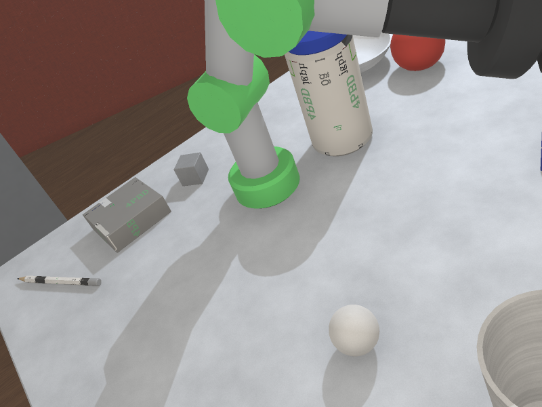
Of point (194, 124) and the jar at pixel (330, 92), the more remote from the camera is point (194, 124).
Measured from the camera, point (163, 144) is 263.2 centimeters away.
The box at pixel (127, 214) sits 62.8 centimeters from the camera.
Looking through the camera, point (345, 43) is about 54.8 centimeters away.
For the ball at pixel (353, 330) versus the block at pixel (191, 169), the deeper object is the block.
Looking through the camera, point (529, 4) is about 30.4 centimeters away.
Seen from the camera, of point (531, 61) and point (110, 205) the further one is point (110, 205).
